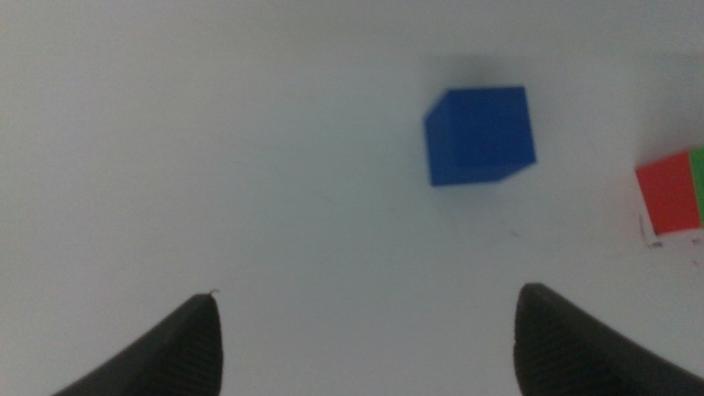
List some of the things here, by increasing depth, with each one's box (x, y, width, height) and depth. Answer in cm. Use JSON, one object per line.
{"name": "blue cube", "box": [425, 87, 112, 99], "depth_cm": 30.5}
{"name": "red and green cube", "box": [636, 147, 68, 87], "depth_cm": 33.0}

